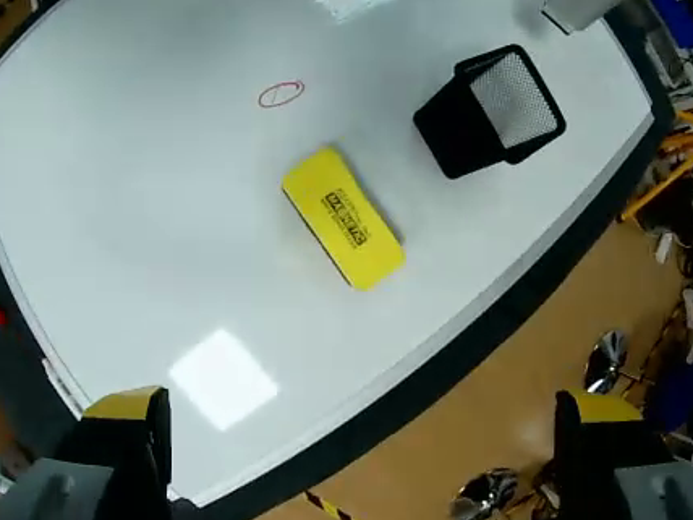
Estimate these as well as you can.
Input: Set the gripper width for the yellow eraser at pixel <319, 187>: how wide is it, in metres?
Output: 0.048
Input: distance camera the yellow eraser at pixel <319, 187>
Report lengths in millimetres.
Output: 257
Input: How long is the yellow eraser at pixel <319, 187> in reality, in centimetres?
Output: 10.9
